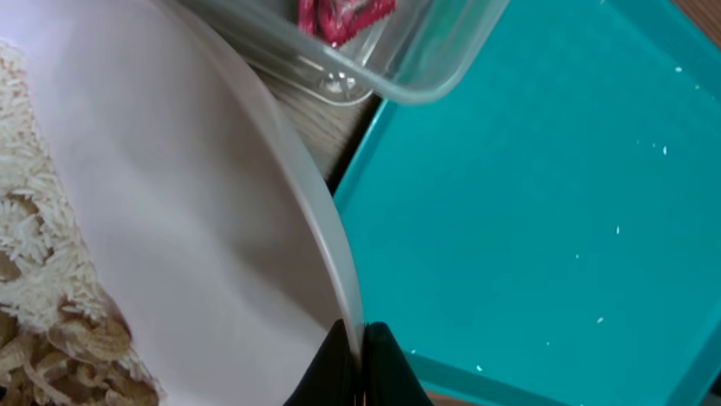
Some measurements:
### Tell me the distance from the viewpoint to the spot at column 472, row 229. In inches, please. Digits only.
10.5

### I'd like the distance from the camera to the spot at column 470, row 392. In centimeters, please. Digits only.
29.3

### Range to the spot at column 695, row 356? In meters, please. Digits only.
0.367

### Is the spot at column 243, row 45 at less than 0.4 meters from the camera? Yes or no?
yes

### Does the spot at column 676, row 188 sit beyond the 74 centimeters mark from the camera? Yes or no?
no

